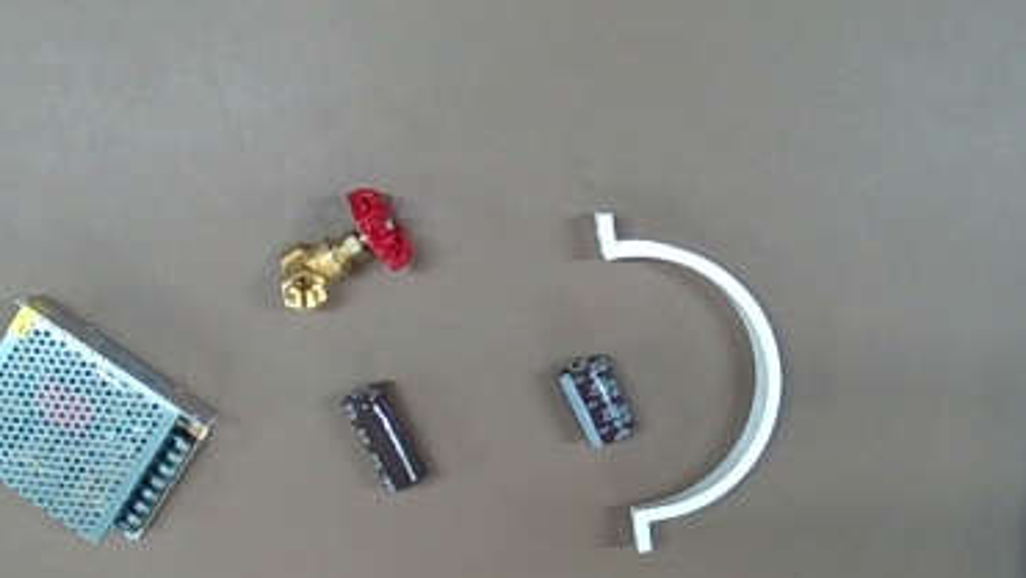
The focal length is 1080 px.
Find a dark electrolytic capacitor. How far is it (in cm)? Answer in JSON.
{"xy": [374, 413], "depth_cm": 62.1}
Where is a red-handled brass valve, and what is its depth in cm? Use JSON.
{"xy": [313, 264], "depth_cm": 60.2}
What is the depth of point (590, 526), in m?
0.650
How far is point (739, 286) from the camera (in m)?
0.596
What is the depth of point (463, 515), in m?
0.654
